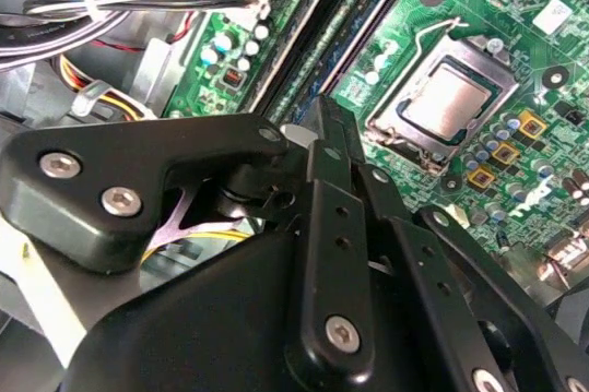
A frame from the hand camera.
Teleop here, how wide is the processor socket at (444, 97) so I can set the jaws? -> 65 mm
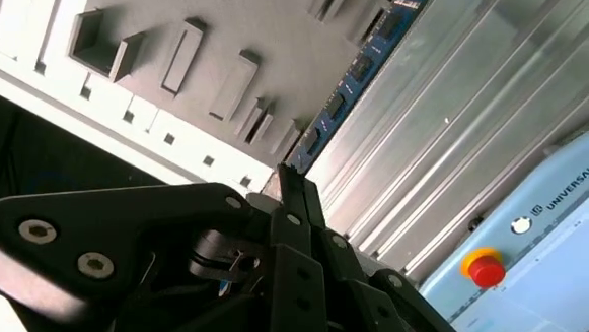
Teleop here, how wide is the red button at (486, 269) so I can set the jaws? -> 28 mm
